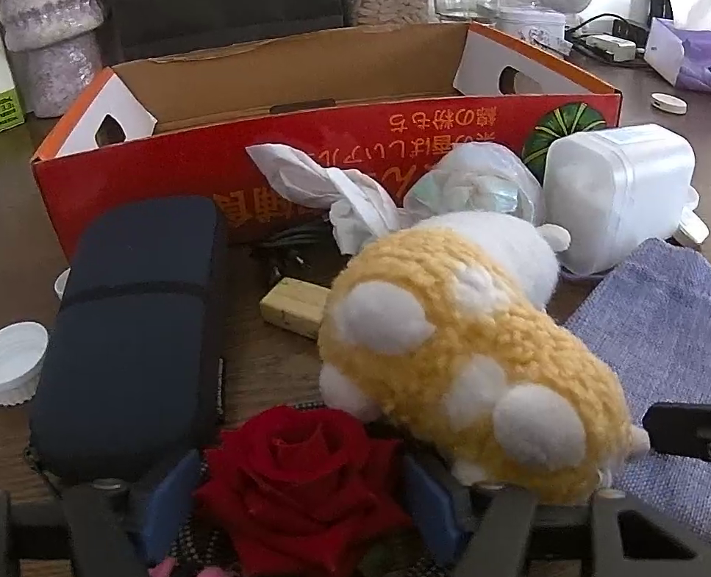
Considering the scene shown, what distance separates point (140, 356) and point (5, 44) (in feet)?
1.89

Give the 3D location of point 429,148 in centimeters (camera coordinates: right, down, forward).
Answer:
(4.0, -7.4, 28.0)

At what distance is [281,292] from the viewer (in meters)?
0.24

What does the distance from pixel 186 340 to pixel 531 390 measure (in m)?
0.12

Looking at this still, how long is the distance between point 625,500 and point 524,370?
53 millimetres

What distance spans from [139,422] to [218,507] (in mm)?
50

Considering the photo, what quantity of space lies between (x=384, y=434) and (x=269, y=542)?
0.05 metres

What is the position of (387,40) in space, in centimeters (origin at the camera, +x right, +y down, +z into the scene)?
(3.2, -22.3, 45.9)

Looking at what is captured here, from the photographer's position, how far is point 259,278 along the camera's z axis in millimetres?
268

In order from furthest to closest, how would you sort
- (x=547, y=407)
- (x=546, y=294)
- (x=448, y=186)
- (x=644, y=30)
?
(x=644, y=30) → (x=448, y=186) → (x=546, y=294) → (x=547, y=407)

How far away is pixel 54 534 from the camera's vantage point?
3.13 inches

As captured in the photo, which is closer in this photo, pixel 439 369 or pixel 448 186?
pixel 439 369

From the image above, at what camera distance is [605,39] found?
0.67 metres

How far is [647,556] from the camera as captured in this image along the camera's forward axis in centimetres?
7.6

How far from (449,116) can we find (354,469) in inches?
7.73

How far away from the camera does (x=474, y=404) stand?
0.455 ft

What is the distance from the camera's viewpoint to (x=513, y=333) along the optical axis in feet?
0.47

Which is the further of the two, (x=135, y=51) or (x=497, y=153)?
(x=135, y=51)

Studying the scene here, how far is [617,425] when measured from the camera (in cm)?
13.0

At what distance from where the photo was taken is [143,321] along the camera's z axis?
196mm

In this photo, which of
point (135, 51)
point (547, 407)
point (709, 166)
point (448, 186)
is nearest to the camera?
point (547, 407)

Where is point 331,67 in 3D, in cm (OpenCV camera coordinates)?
(-1.9, -19.8, 46.5)

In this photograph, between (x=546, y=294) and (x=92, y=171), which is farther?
(x=92, y=171)
